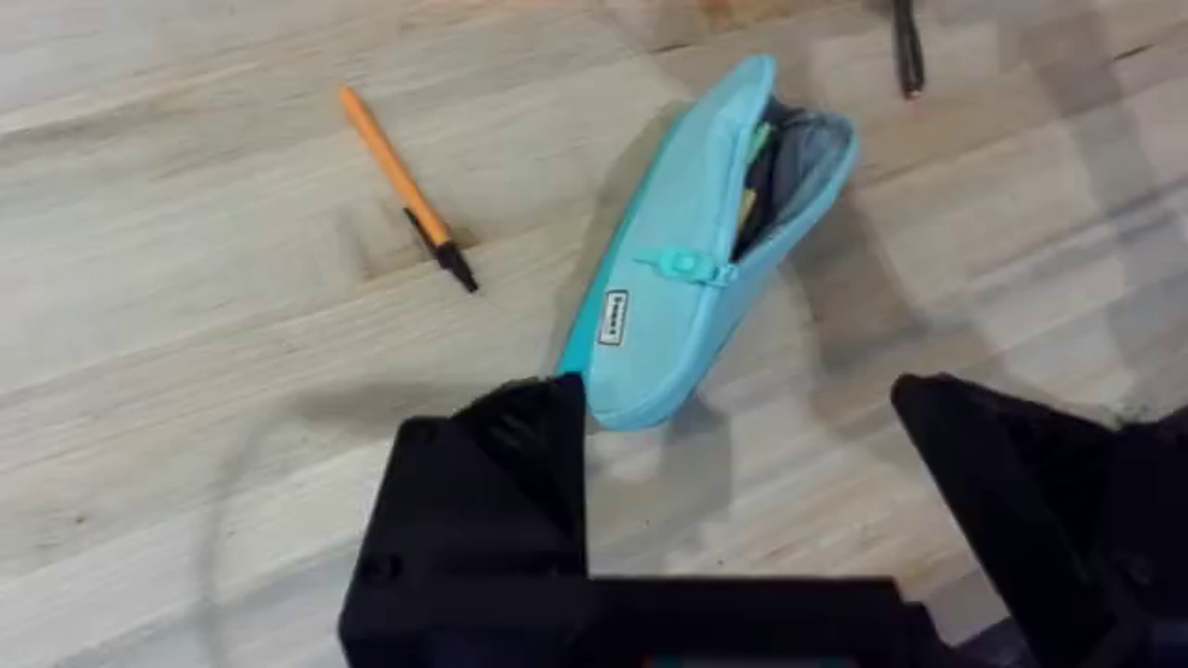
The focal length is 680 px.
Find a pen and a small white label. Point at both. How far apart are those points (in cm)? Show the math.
Pen: pixel (422, 216), depth ~ 40.4 cm
Small white label: pixel (613, 327), depth ~ 38.5 cm
Gap across the image ~ 13.2 cm
Depth gap = 40.4 - 38.5 = 1.9 cm
Distance = sqrt(gap across the image**2 + depth gap**2) = sqrt(13.2**2 + 1.9**2) = 13.3 cm
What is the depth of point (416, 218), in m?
0.405
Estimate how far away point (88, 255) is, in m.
0.369
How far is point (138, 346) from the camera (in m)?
0.369
